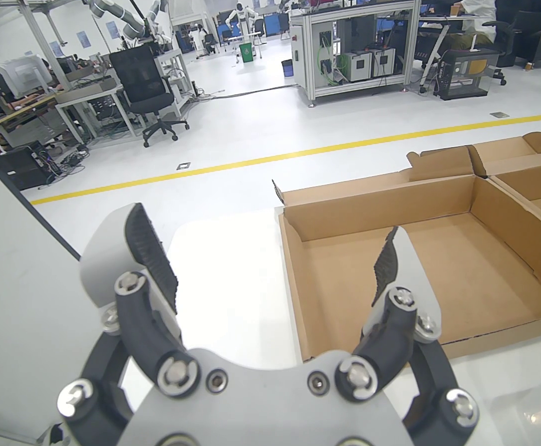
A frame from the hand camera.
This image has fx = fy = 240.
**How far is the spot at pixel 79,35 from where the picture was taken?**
3.513 m.

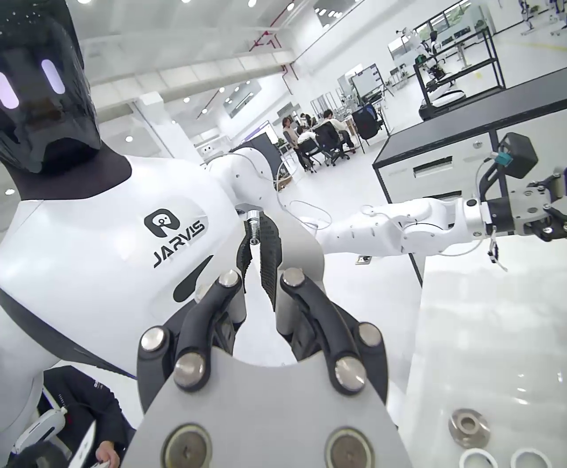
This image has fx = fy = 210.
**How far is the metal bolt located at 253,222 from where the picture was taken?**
0.127 m.

